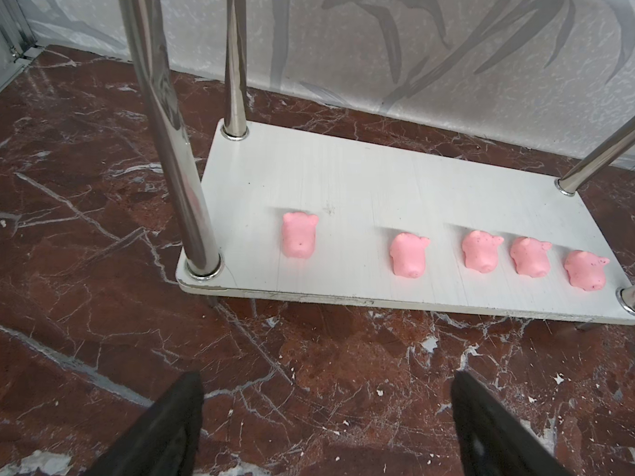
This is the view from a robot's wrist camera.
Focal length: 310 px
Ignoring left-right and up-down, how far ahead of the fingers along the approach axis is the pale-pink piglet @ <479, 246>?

about 20.2 cm

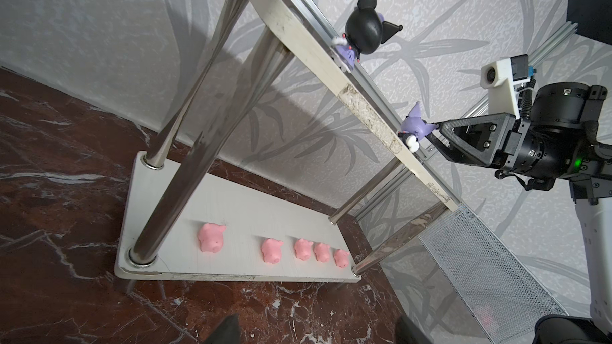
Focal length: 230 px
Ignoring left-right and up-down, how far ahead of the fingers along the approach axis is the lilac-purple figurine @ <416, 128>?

about 26.0 cm

